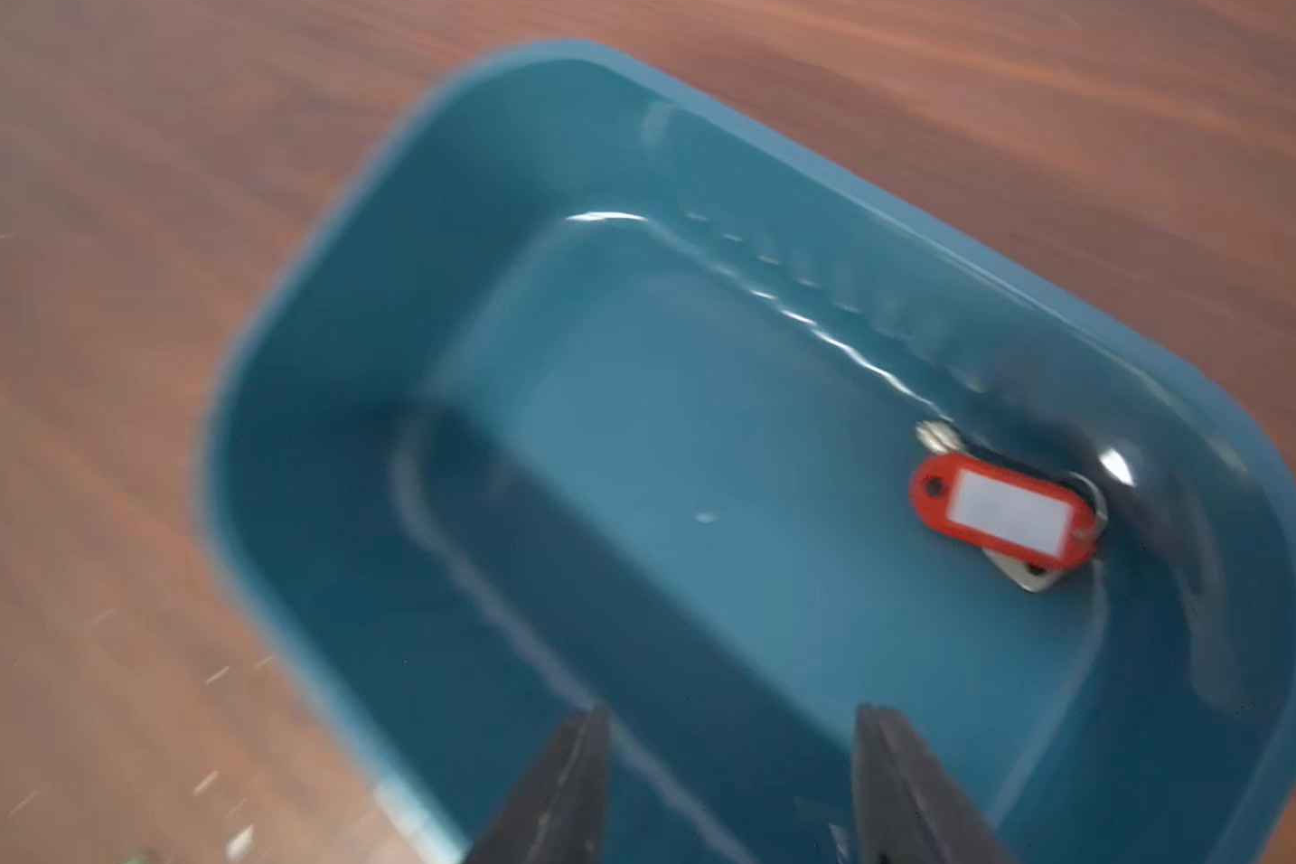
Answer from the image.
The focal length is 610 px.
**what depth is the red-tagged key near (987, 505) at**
Relative to the camera, the red-tagged key near (987, 505) sits at a depth of 167 millimeters.

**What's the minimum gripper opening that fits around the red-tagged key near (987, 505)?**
The true width of the red-tagged key near (987, 505) is 21 millimeters.

